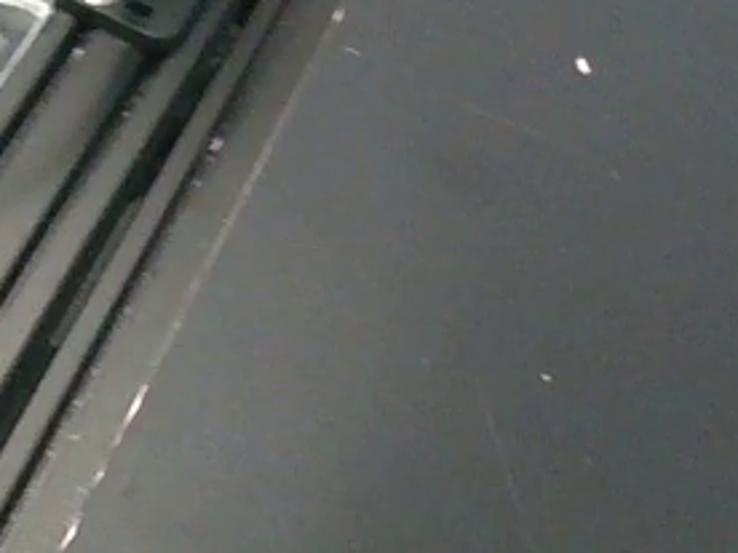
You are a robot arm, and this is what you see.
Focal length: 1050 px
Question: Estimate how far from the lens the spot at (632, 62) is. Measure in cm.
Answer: 50.1 cm

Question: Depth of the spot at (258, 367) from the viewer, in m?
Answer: 0.382 m

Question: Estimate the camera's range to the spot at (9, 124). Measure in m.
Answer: 0.401 m

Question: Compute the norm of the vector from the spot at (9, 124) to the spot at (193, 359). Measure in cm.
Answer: 11.7 cm

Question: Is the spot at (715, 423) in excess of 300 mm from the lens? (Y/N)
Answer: Y

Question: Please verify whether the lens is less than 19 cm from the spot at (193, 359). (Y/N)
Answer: N

